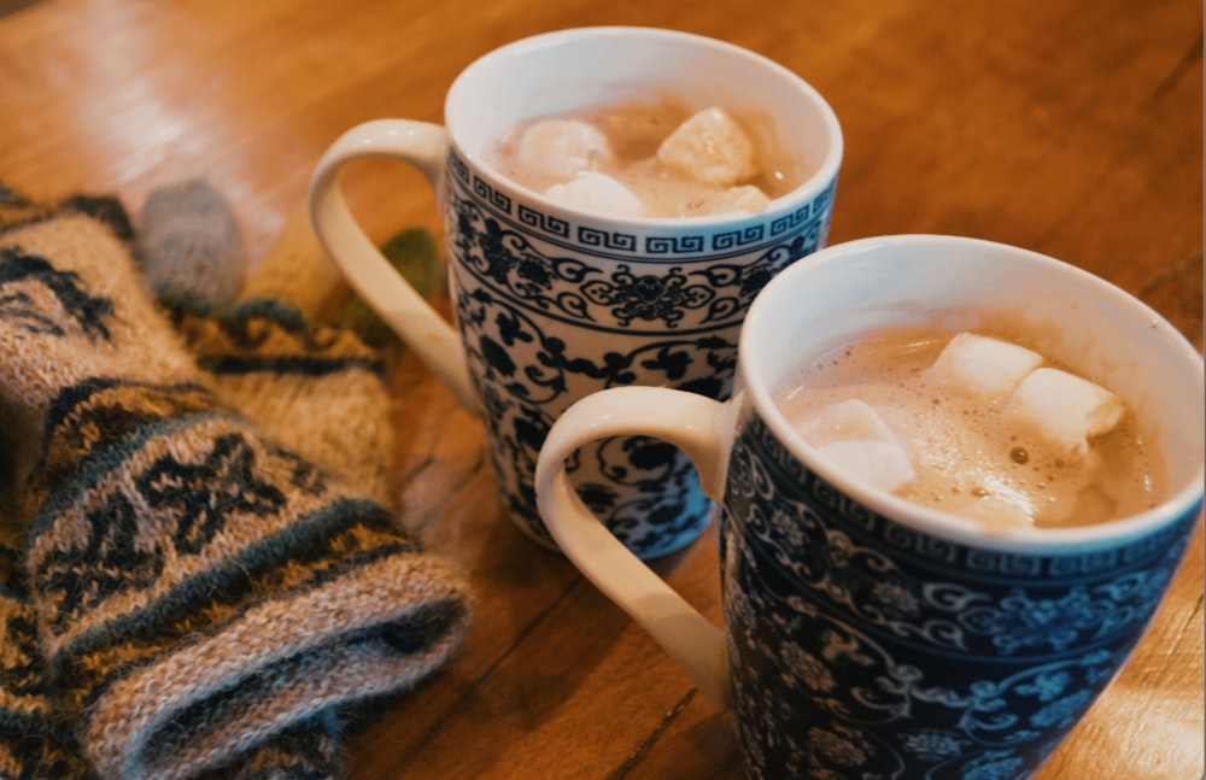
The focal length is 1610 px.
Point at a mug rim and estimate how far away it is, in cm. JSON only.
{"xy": [650, 223], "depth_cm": 32.5}
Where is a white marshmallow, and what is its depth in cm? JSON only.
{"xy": [1064, 409], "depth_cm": 31.2}
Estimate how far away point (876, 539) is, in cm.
27.0
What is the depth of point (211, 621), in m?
0.333
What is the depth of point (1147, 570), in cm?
27.3
